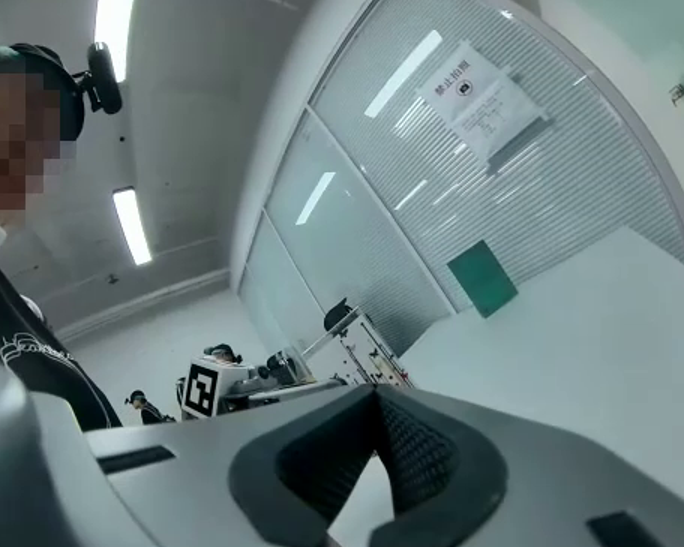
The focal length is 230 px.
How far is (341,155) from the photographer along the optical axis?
133.1 centimetres

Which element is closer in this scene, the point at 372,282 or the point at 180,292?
the point at 372,282

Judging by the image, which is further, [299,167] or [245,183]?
[245,183]

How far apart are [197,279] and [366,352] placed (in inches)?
160.93

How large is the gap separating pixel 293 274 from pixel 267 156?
1128 mm

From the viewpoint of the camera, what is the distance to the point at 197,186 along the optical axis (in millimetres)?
2892

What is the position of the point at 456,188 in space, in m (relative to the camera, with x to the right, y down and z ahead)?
(0.504, -0.392, 0.899)

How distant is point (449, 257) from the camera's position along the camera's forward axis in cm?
102.4

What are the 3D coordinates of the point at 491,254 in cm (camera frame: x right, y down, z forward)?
(55.1, -7.6, 72.8)

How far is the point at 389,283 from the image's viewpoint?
1.368 m

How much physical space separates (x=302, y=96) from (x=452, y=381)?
1.894 m

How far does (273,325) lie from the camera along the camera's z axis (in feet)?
10.194

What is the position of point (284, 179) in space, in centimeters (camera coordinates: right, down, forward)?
(-50.7, -80.2, 187.7)

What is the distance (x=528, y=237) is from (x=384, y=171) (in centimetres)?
79.2

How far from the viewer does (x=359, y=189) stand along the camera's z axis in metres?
1.318

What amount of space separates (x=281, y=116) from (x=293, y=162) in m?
0.422

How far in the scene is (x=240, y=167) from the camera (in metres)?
2.425

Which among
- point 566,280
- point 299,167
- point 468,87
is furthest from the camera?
point 299,167

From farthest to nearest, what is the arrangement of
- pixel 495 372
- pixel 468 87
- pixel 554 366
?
pixel 468 87
pixel 495 372
pixel 554 366

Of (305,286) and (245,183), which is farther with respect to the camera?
(245,183)

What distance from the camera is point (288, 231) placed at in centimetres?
206.1

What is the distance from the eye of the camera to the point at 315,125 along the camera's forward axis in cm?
142.6

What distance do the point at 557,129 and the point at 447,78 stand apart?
50.9cm
